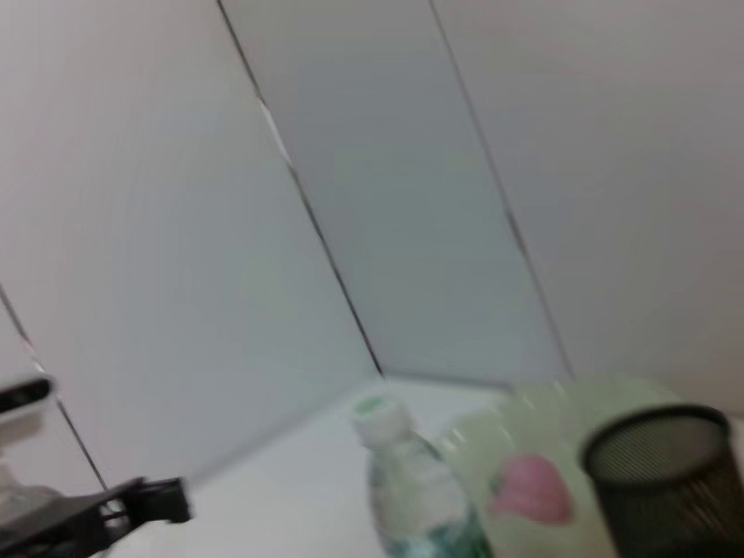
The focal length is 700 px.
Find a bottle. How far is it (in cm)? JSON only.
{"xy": [422, 508], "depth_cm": 39.6}
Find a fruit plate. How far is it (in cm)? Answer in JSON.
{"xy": [549, 419], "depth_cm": 63.2}
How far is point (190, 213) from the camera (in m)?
0.945
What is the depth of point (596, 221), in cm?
60.0
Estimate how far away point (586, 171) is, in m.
0.587
